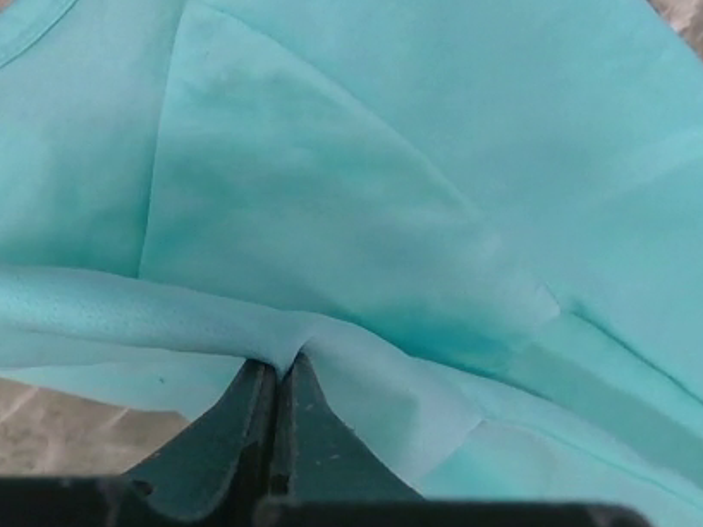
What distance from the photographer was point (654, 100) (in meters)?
0.288

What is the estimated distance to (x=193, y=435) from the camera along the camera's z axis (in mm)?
94

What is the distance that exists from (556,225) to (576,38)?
2.93 inches

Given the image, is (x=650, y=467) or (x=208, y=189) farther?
(x=650, y=467)

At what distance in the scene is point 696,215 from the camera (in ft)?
1.021

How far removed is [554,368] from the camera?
12.07 inches

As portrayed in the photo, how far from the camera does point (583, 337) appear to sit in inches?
12.17

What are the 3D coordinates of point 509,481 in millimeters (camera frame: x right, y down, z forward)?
(69, 95, 295)

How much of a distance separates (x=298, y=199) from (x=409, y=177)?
0.145 feet

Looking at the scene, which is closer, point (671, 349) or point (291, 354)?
point (291, 354)

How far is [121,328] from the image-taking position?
0.166 m

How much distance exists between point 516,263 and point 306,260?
9.0 centimetres

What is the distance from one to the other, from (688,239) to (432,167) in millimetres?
135

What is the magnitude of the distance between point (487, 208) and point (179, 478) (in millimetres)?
217

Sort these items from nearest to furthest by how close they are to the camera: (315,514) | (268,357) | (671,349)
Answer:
(315,514)
(268,357)
(671,349)

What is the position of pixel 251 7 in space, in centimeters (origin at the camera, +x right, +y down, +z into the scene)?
(-3.4, -8.7, 22.8)

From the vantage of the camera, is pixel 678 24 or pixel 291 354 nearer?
pixel 291 354

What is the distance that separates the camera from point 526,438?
0.282 m

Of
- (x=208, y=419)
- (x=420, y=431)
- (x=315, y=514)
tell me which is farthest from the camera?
(x=420, y=431)

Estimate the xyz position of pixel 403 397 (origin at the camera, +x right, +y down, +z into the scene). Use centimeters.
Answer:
(1.5, 3.9, 19.5)

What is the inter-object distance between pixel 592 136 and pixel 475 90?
5.8cm

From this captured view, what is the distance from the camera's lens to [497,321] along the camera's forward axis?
28.3 cm

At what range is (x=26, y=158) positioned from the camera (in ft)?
0.703
